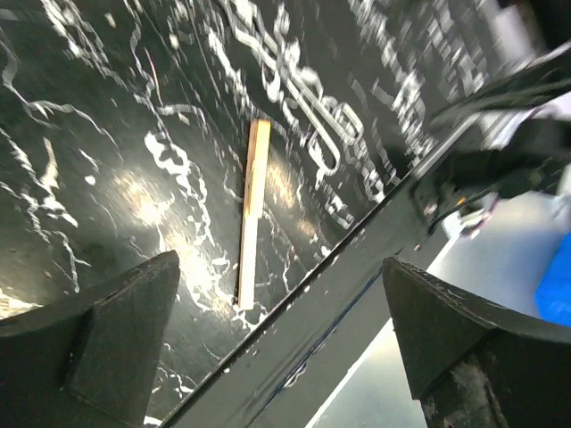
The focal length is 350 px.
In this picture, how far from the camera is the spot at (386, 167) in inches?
17.1 in

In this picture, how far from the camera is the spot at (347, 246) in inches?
15.8 in

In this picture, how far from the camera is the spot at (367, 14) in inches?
16.1 in

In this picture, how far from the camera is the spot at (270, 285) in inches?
13.8 in

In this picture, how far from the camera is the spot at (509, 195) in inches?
16.6 in

